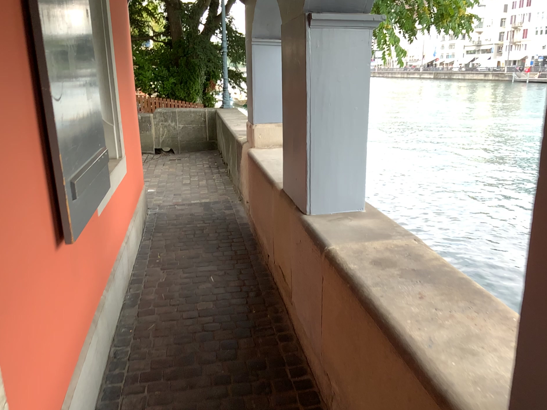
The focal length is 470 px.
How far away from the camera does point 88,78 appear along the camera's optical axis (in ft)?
7.20

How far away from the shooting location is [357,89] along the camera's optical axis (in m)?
2.19

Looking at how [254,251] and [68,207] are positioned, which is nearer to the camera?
[68,207]

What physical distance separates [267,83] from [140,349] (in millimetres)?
2556

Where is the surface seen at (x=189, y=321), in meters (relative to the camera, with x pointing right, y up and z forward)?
(-0.50, -0.69, 2.76)

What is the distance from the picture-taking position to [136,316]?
284cm

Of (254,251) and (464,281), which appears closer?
(464,281)

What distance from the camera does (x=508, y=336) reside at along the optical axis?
127cm

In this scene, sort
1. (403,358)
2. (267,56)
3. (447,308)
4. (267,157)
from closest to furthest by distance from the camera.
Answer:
(403,358)
(447,308)
(267,157)
(267,56)

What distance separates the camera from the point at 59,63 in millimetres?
1745

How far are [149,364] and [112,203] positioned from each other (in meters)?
1.05

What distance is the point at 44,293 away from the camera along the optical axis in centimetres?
154

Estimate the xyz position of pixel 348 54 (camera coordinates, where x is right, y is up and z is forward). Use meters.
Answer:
(0.34, 0.69, 2.13)

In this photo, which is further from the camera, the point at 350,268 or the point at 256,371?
the point at 256,371

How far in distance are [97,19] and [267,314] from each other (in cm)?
214

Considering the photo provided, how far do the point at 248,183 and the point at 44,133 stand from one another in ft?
8.90

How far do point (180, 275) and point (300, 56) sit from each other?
189cm

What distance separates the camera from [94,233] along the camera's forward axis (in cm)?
235

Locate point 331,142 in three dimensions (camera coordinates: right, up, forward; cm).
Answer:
(28, 30, 223)

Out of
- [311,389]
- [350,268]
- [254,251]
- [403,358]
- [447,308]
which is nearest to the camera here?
[403,358]

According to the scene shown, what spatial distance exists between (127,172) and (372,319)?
8.99ft

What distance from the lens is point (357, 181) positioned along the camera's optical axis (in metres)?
2.35

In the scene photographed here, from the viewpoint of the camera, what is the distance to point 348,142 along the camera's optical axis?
2.26 meters
